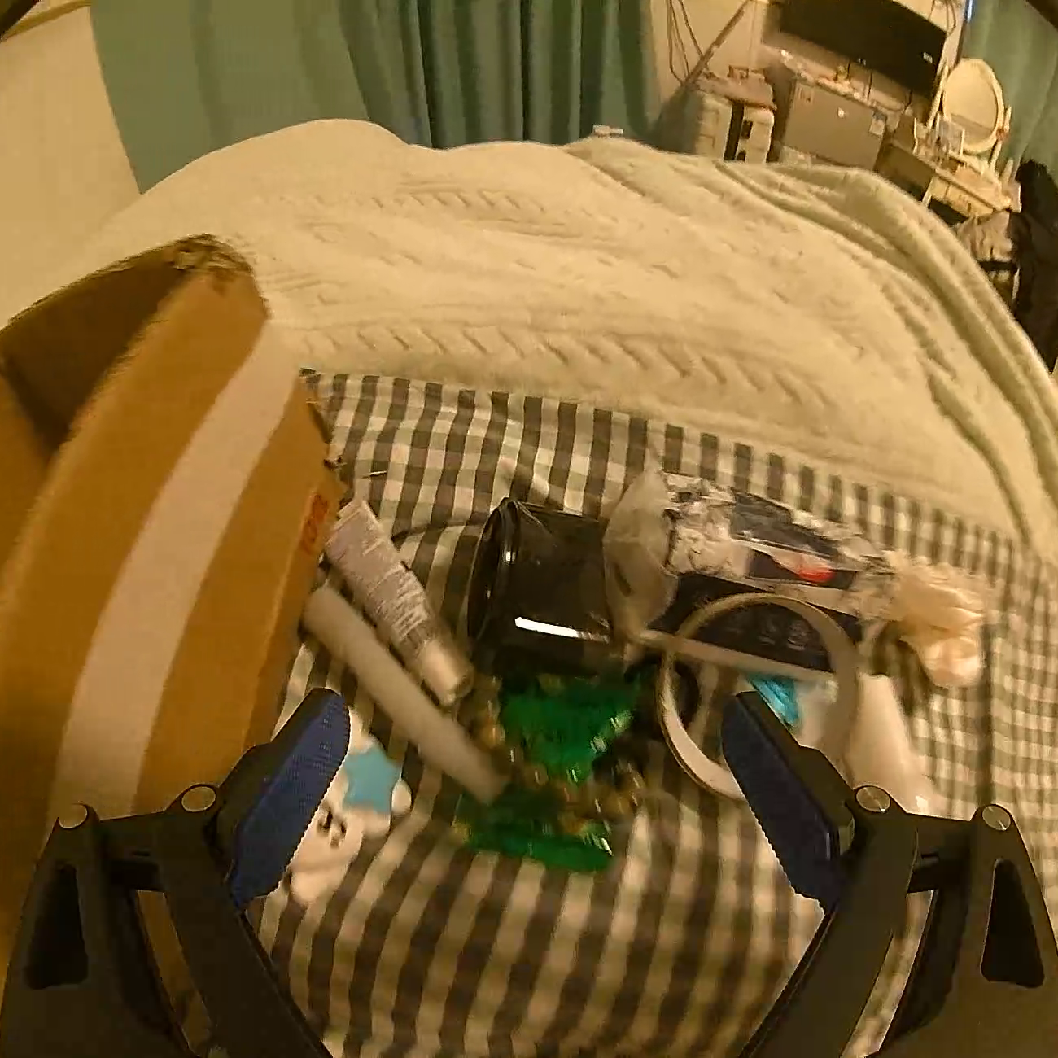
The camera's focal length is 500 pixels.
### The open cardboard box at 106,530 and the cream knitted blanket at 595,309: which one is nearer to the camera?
the open cardboard box

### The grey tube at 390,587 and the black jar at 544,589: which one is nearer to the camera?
the black jar

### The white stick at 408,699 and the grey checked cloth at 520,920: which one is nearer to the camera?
the grey checked cloth

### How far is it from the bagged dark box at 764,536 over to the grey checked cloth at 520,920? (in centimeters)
roughly 16.6 cm

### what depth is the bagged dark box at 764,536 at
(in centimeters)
roughly 17.7 cm

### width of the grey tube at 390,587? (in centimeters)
roughly 2.7 cm

